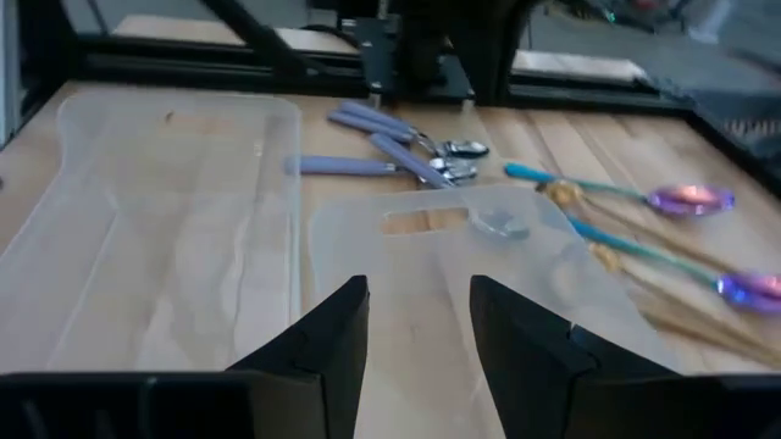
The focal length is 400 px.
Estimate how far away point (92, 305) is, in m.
0.24
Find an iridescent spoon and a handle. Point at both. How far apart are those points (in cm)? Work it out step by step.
Iridescent spoon: at (685, 200), depth ≈ 37.2 cm
Handle: at (383, 142), depth ≈ 38.3 cm
Offset in the image plane ≈ 29.2 cm
Depth offset = 38.3 - 37.2 = 1.1 cm
Straight-line distance = √(offset in the image plane² + depth offset²) = √(29.2² + 1.1²) = 29.2 cm
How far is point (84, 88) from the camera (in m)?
0.40
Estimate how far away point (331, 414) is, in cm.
6.0
